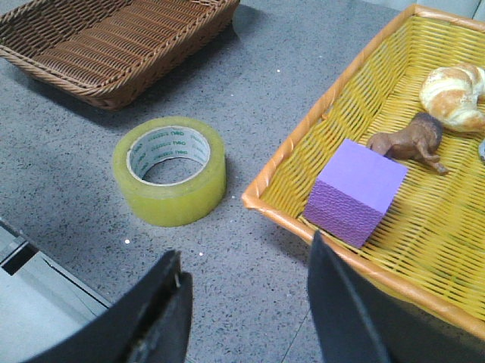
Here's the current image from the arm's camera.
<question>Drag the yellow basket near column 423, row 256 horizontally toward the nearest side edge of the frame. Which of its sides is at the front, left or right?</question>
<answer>Right</answer>
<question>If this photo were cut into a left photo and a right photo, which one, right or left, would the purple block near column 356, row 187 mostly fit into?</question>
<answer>Right</answer>
